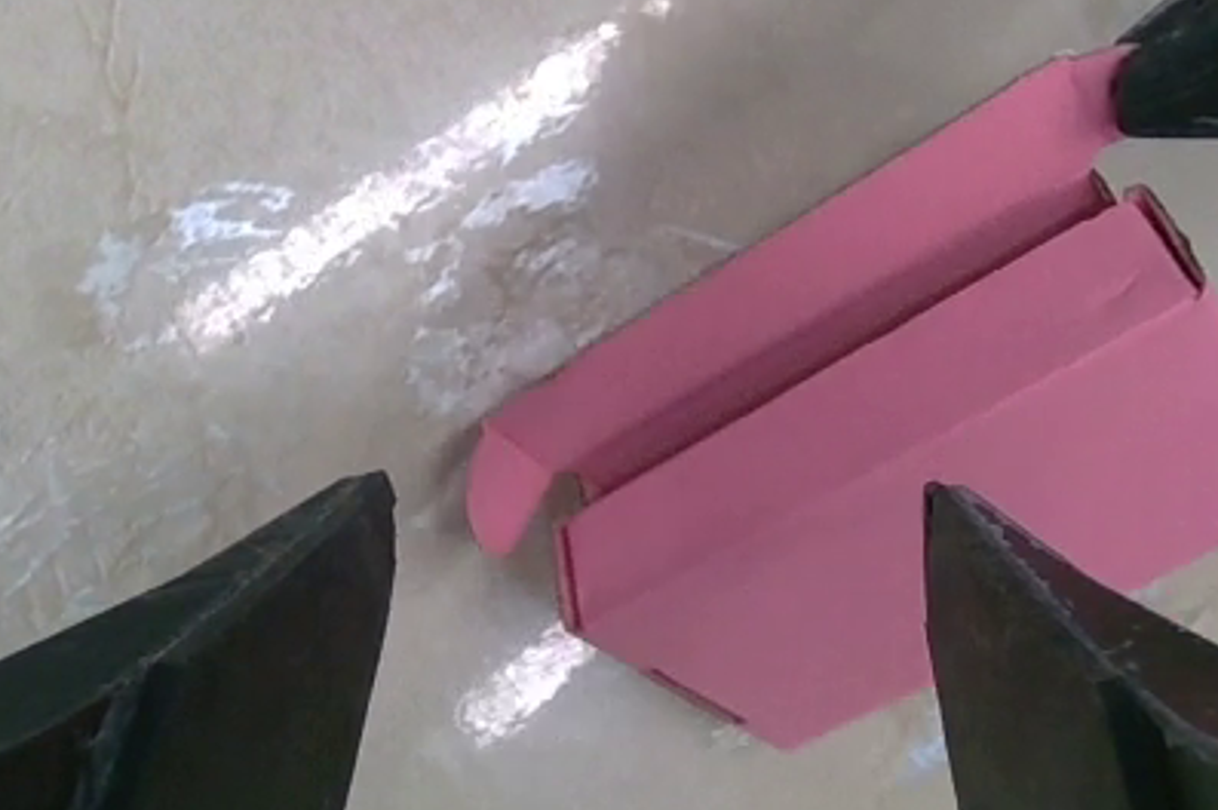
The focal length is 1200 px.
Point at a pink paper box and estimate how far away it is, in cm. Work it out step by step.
Position in the image: (1010, 332)
Edges: (560, 573), (1200, 277)
Apparent span = sqrt((1200 - 560)^2 + (573 - 277)^2) = 705 px
True span: about 12.4 cm
Depth = focal length * true span / apparent span = 1200 * 12.4 / 705 = 21.1 cm
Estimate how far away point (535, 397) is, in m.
0.226
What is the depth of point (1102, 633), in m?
0.093
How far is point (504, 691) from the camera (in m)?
0.266
